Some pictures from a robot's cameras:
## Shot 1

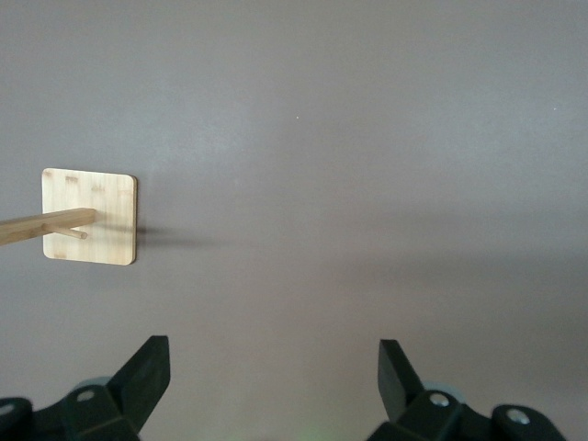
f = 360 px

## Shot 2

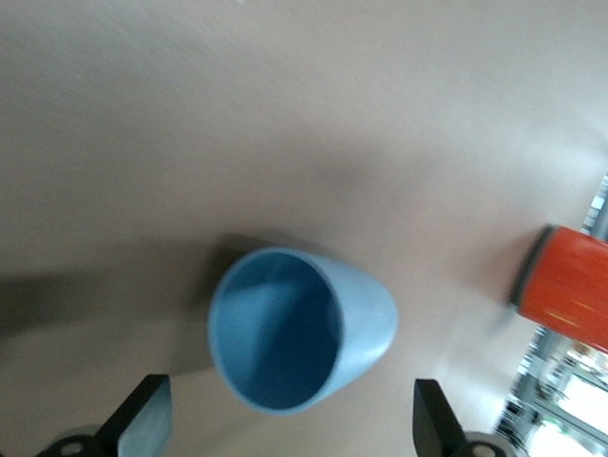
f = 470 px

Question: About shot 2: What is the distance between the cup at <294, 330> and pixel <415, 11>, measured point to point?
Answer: The distance is about 20.5 centimetres.

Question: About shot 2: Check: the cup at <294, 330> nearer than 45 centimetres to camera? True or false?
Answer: true

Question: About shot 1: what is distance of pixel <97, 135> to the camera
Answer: Estimated at 60.5 centimetres.

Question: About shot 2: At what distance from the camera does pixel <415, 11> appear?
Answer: Pixel <415, 11> sits about 27.6 centimetres away.

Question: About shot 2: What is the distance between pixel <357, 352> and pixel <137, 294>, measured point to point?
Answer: 10.9 centimetres

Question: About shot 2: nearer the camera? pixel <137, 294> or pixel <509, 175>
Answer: pixel <137, 294>

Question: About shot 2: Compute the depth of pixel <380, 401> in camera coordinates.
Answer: That's 46.9 centimetres.

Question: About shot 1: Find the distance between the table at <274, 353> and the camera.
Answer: That's 65.3 centimetres.

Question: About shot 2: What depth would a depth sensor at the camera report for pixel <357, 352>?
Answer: It's about 23.3 centimetres away.

